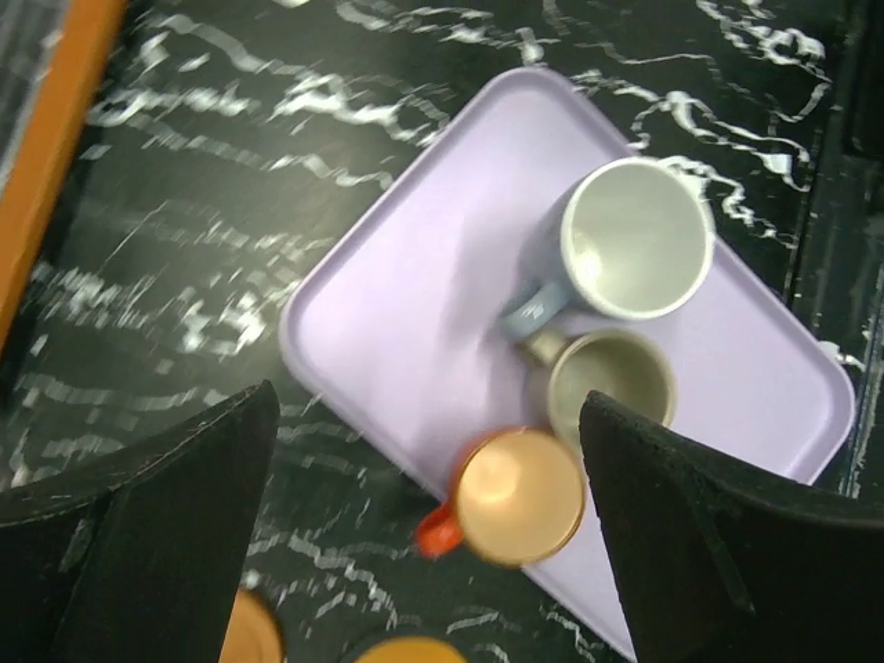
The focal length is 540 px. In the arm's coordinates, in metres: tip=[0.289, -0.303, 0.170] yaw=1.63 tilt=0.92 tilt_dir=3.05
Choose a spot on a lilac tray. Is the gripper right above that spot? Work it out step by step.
Lilac tray: pixel (388, 332)
Spot straight below the gripper: (377, 379)
Error right in the image ≈ 0.006 m
Error up in the image ≈ 0.026 m
Image right, in the arm's axes = (cos(yaw), sin(yaw)) = (cos(1.63), sin(1.63)) = (-0.059, 0.998)
Image up, in the arm's axes = (-sin(yaw), cos(yaw)) = (-0.998, -0.059)
Move = error right × image right + error up × image up = 0.006 × (-0.059, 0.998) + 0.026 × (-0.998, -0.059) = (-0.026, 0.004) m
New position = tip + move = (0.289, -0.303) + (-0.026, 0.004) = (0.263, -0.299) m
Length of the move = √((-0.026)² + 0.004²) = 0.026 m
Lined up (within 0.02 m)? 0.026 ≥ 0.02, so no
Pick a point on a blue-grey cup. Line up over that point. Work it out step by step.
Blue-grey cup: pixel (622, 247)
Spot straight below the gripper: (377, 379)
Error right in the image ≈ 0.126 m
Error up in the image ≈ 0.070 m
Image right, in the arm's axes = (cos(yaw), sin(yaw)) = (cos(1.63), sin(1.63)) = (-0.059, 0.998)
Image up, in the arm's axes = (-sin(yaw), cos(yaw)) = (-0.998, -0.059)
Move = error right × image right + error up × image up = 0.126 × (-0.059, 0.998) + 0.070 × (-0.998, -0.059) = (-0.077, 0.122) m
New position = tip + move = (0.289, -0.303) + (-0.077, 0.122) = (0.212, -0.181) m
Length of the move = √((-0.077)² + 0.122²) = 0.144 m
Lined up before the move (within 0.02 m)? 0.144 ≥ 0.02, so no
